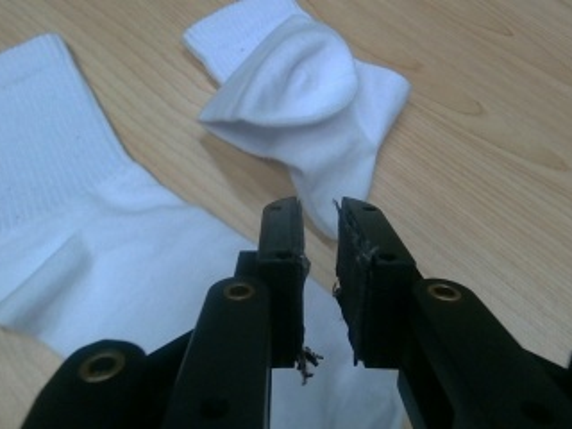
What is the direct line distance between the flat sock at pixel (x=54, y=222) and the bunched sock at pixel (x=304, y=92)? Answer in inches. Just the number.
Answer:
4.9
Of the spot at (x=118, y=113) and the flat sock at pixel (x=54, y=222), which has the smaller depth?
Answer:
flat sock at pixel (x=54, y=222)
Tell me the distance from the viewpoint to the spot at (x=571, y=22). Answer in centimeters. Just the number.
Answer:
24.1
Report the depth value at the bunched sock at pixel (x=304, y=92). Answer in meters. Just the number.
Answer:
0.174
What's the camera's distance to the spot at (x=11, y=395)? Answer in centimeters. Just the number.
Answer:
14.7
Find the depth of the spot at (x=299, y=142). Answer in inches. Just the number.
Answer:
6.7
